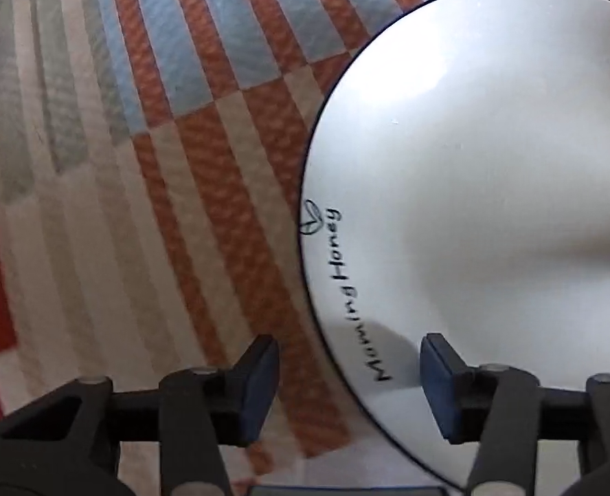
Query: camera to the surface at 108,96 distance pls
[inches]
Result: 9.3 in
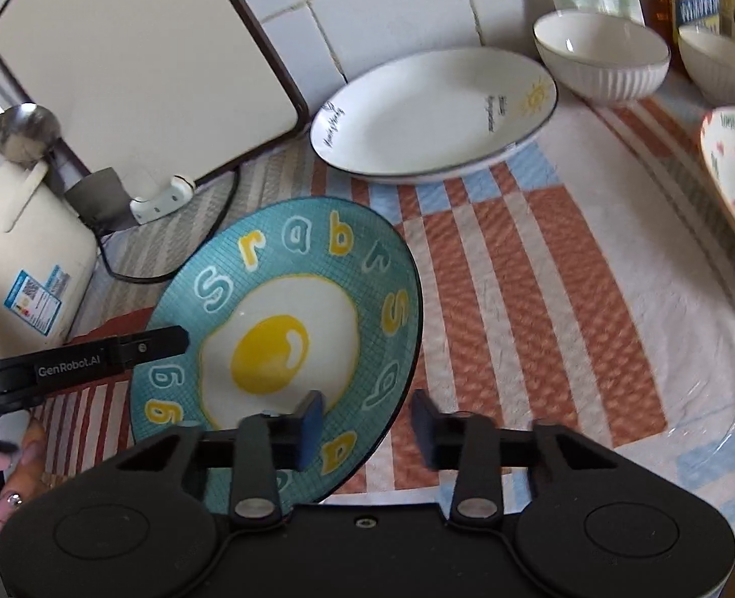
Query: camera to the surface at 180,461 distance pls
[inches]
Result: 2.7 in
